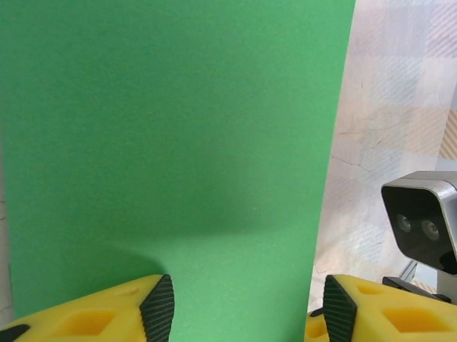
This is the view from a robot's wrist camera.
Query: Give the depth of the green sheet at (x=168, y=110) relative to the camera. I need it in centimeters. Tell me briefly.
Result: I'd say 8.9 cm.
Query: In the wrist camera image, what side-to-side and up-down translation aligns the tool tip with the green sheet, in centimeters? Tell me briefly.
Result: Approximately 2.3 cm left and 5.0 cm up.
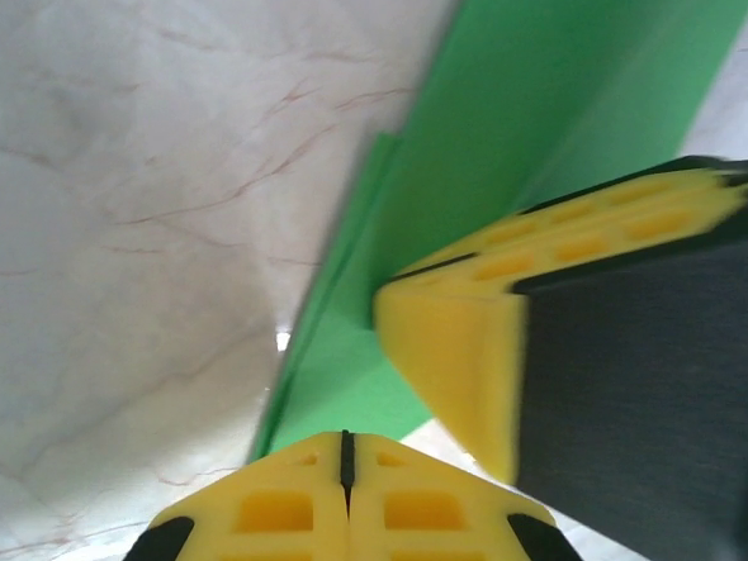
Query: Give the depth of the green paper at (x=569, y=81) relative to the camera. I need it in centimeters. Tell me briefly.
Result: I'd say 11.7 cm.
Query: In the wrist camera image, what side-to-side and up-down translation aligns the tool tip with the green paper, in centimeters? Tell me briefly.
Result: Approximately 5.3 cm right and 6.2 cm up.
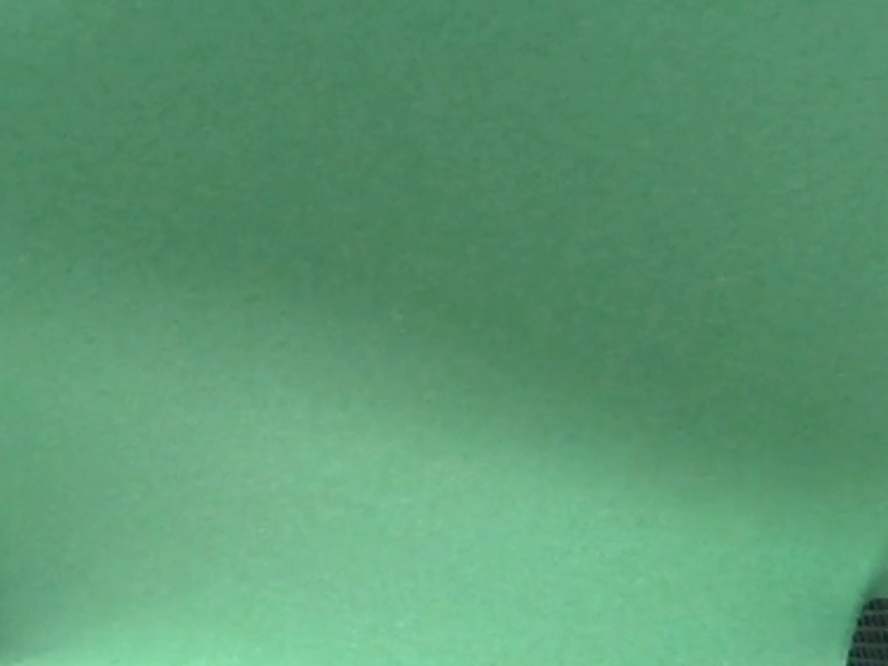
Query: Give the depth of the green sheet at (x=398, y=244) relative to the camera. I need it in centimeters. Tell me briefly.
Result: I'd say 7.4 cm.
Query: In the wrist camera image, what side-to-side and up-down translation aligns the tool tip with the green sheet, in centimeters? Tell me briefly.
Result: Approximately 0.1 cm left and 4.4 cm up.
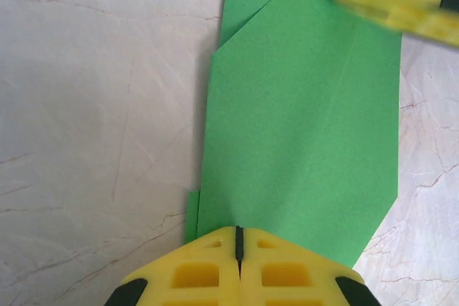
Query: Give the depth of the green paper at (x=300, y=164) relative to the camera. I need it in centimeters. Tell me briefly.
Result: I'd say 10.7 cm.
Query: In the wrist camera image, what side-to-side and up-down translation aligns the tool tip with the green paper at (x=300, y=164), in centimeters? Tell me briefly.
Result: Approximately 2.2 cm right and 1.5 cm up.
